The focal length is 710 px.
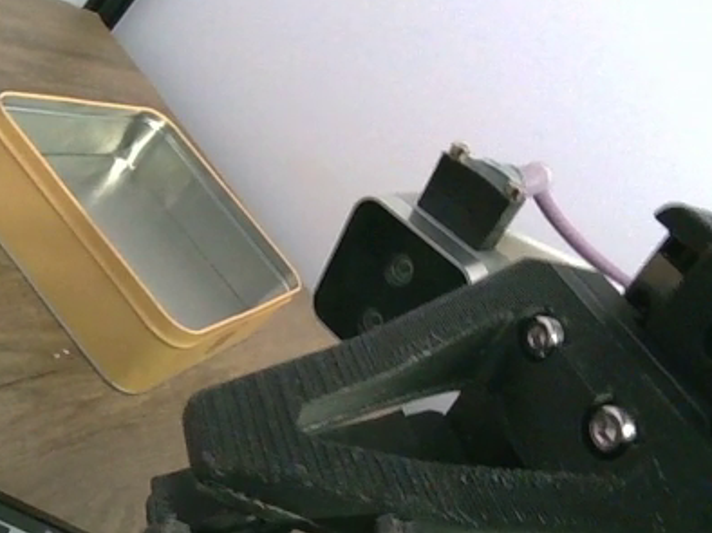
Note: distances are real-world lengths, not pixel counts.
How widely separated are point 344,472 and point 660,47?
0.62 metres

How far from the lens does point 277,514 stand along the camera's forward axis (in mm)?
93

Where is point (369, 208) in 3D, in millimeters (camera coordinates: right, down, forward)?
(3, -15, 192)

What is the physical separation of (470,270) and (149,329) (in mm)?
237

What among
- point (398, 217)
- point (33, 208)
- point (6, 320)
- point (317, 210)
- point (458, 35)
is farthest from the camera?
point (317, 210)

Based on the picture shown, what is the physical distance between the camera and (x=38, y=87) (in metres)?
0.55

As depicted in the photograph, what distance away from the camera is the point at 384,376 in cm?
11.3

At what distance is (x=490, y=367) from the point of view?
0.13 metres

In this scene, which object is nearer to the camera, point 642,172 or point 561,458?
point 561,458

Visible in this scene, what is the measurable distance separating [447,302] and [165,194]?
468 mm

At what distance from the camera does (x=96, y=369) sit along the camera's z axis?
382 millimetres

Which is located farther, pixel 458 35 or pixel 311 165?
pixel 311 165

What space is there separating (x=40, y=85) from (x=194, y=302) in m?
0.23

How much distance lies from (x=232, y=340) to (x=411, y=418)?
1.138ft

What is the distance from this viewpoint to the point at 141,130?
544mm

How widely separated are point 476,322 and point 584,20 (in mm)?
590

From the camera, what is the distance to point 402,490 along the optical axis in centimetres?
9.4

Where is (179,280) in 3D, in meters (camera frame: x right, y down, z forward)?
(-0.130, 0.011, 0.513)

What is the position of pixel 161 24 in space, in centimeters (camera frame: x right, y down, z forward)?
(-21.9, -27.2, 79.3)

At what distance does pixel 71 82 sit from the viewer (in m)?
0.60

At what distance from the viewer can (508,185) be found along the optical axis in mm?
184

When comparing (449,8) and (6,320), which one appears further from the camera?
(449,8)

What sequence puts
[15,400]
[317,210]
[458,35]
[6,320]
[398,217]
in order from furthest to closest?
[317,210]
[458,35]
[6,320]
[15,400]
[398,217]
